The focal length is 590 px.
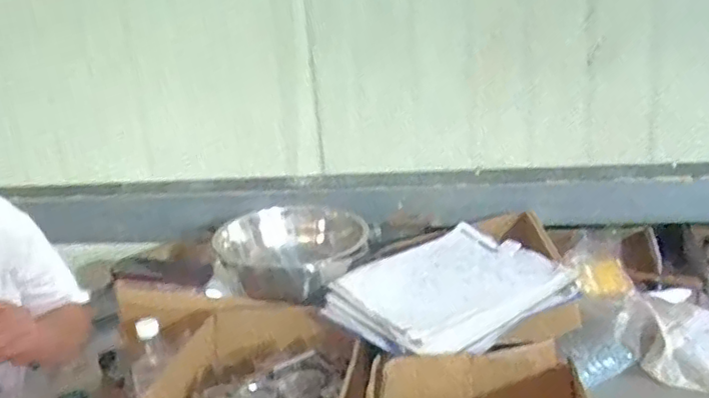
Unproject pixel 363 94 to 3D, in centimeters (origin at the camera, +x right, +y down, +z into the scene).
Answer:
(1.6, -19.6, 110.9)

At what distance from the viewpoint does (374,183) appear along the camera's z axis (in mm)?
1140

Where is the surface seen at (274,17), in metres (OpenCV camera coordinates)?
(-0.146, -0.333, 1.084)

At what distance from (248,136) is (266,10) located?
247mm

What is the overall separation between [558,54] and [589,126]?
0.171 metres

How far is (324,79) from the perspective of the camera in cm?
111.0

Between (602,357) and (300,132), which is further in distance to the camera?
(300,132)

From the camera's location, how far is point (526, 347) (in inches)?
36.28

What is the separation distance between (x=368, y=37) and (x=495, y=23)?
24.1 cm

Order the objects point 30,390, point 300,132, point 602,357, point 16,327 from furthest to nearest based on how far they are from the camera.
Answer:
point 300,132 > point 602,357 > point 30,390 > point 16,327

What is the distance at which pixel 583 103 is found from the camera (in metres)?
1.152

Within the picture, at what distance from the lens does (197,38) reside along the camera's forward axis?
1133mm

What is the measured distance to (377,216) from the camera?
1166 millimetres

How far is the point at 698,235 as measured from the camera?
121.7 cm

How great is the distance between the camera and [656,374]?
3.352 feet

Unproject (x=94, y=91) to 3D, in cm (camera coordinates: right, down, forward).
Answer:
(-52.9, -21.9, 120.3)

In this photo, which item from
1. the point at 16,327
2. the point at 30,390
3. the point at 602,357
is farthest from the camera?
the point at 602,357

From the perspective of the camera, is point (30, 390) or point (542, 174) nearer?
point (30, 390)

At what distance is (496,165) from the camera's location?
43.93 inches

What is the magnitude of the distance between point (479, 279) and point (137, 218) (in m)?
0.752

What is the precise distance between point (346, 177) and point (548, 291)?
44.3 centimetres

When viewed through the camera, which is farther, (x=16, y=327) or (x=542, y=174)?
(x=542, y=174)

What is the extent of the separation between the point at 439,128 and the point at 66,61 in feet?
2.501
